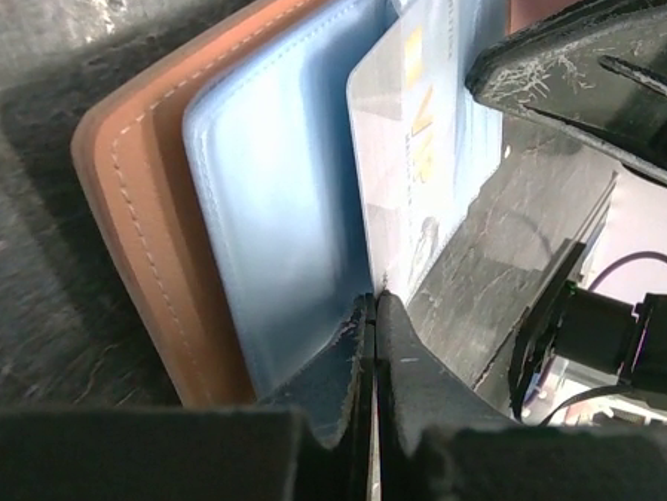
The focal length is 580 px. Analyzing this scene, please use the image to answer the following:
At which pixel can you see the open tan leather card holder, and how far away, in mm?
(144, 204), 81 mm

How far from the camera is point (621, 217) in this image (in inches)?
28.84

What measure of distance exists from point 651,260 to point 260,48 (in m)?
0.769

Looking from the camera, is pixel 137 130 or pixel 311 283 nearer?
pixel 137 130

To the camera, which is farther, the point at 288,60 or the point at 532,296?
the point at 532,296

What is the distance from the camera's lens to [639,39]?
0.503 feet

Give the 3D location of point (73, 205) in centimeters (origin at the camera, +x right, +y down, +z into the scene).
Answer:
(-3.6, -0.6, 8.3)

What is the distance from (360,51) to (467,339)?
21.1 cm

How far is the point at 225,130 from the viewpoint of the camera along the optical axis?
0.085 metres

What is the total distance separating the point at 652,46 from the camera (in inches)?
6.12

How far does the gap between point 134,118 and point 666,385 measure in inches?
17.58

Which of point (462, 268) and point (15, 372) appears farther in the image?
point (462, 268)

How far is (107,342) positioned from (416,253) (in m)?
0.086

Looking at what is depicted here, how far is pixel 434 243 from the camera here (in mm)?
170

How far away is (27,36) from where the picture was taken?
0.231ft

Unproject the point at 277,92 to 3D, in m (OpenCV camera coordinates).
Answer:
(-0.009, -0.025, 0.093)

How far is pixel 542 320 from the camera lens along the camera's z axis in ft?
1.443

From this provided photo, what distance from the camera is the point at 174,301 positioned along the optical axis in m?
0.092
